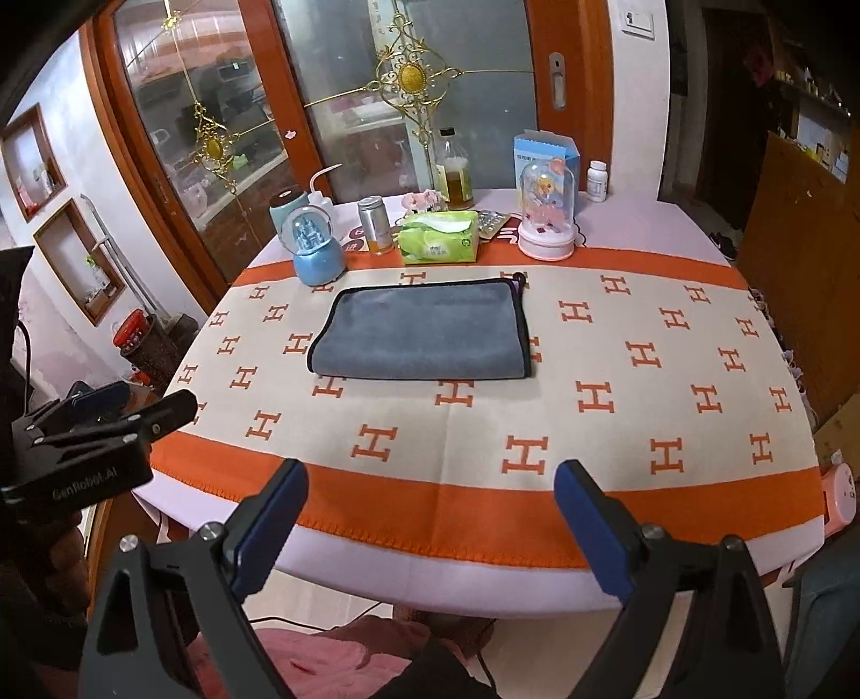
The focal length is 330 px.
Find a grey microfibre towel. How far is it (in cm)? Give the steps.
Pixel: (461, 328)
Edge pixels: (317, 337), (526, 327)
Size in pixels = sqrt((526 - 317)^2 + (337 - 327)^2) = 209 px
Actual size: about 30.2 cm
Depth = focal length * actual size / size in pixels = 330 * 30.2 / 209 = 47.7 cm
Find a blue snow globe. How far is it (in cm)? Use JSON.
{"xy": [306, 232], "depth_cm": 53.9}
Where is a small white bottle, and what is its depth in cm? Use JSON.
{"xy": [598, 178], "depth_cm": 62.6}
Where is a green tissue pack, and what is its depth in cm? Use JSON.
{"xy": [437, 236], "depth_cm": 53.6}
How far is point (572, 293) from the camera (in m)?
0.486
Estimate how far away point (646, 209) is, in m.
0.645
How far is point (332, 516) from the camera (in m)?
0.333
